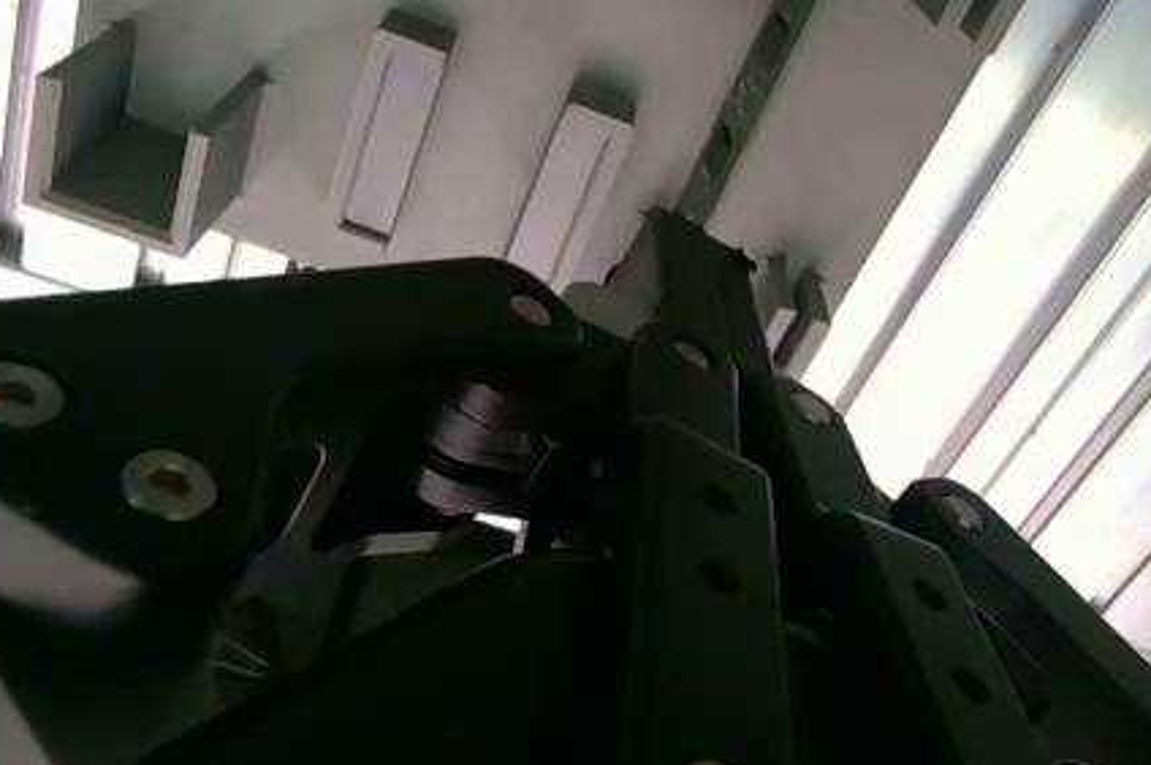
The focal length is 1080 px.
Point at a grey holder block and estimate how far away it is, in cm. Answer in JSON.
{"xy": [156, 185], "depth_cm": 25.8}
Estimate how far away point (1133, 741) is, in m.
0.098
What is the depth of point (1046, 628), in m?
0.109
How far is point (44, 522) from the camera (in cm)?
6.8
